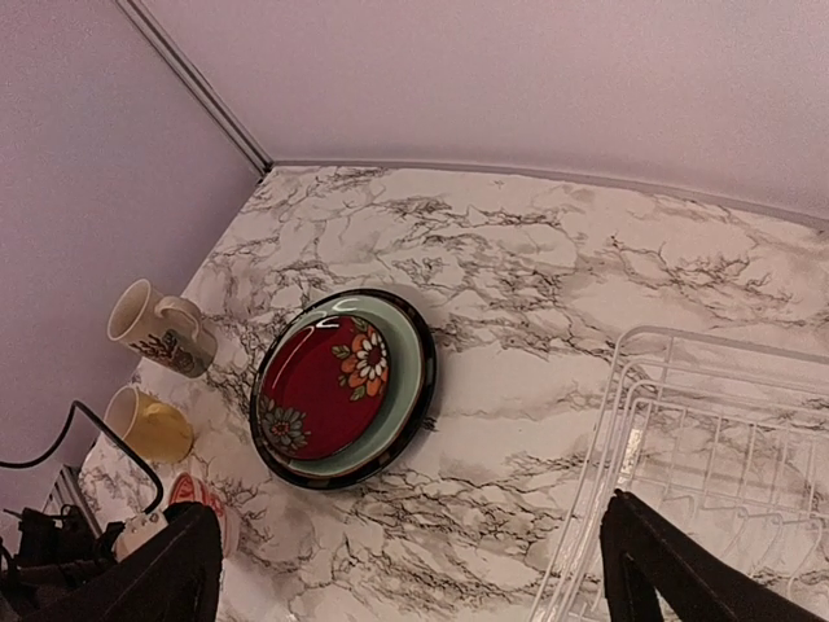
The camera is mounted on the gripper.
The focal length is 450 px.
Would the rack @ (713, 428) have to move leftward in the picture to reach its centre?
yes

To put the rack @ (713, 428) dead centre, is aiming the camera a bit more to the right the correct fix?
yes

